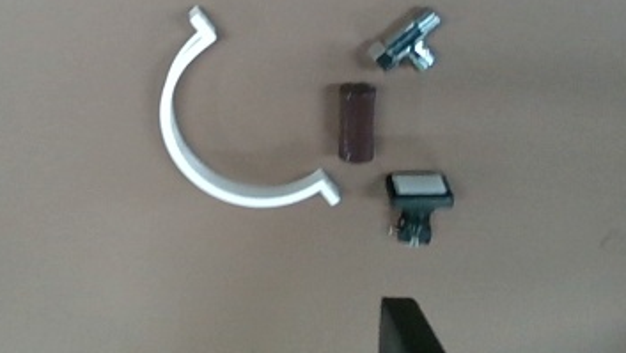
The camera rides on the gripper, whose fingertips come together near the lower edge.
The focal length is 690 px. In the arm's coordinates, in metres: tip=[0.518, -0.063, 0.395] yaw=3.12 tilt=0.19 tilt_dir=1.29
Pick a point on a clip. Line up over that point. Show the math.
Clip: pixel (194, 164)
Spot straight below the gripper: (230, 19)
Gap right in the image: about -0.033 m
Gap up in the image: about -0.123 m
Image right, in the arm's axes = (cos(yaw), sin(yaw)) = (cos(3.12), sin(3.12)) = (-1.000, 0.022)
Image up, in the arm's axes = (-sin(yaw), cos(yaw)) = (-0.022, -1.000)
Move = gap right * image right + gap up * image up = -0.033 * (-1.000, 0.022) + (-0.123) * (-0.022, -1.000) = (0.036, 0.122) m
Target = tip + move = (0.518, -0.063) + (0.036, 0.122) = (0.554, 0.059) m
Length of the move = sqrt(0.036^2 + 0.122^2) = 0.127 m
Lined up before moving (within 0.02 m)? 0.127 >= 0.02, so no
